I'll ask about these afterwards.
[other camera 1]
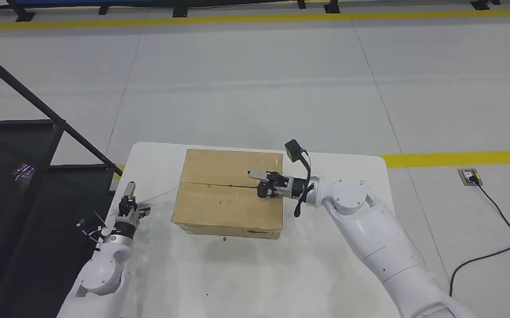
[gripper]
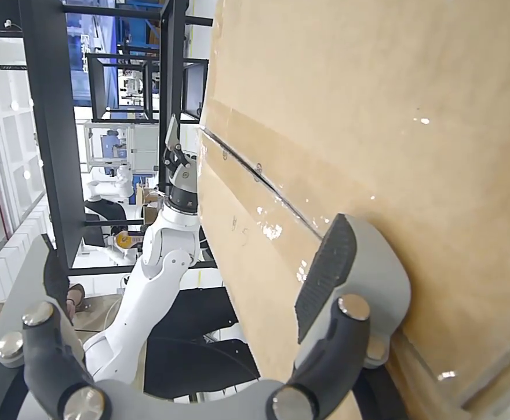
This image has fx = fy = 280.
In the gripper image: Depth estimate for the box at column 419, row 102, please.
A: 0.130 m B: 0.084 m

B

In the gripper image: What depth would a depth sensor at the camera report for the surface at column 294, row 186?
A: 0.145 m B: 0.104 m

A

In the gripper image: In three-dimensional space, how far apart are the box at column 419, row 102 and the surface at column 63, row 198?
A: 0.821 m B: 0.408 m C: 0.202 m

A

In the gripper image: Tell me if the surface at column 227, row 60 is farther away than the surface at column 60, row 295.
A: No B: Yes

B

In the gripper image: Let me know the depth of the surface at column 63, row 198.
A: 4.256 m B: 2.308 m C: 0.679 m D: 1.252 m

C

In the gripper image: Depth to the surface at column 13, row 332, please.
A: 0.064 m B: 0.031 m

A

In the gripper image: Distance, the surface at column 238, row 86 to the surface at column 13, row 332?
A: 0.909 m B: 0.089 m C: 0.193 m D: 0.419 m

C

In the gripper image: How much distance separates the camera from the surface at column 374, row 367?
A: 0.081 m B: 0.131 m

A

